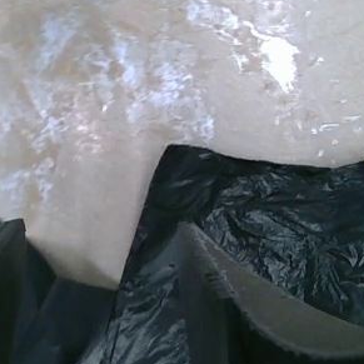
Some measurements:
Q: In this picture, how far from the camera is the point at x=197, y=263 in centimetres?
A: 13.4 centimetres
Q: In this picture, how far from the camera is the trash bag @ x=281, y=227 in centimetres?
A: 22.6 centimetres
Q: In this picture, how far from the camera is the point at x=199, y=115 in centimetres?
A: 22.1 centimetres
